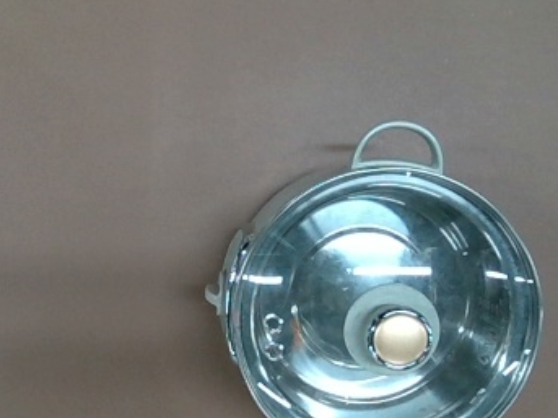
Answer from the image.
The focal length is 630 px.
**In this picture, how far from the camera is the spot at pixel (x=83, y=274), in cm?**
61.3 cm

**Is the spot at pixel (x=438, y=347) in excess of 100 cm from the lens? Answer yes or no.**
no

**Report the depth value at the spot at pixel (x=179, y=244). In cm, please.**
61.7 cm

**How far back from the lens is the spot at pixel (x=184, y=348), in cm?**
62.0 cm

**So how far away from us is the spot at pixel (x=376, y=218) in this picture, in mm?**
583 mm

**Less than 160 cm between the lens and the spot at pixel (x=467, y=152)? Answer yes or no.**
yes

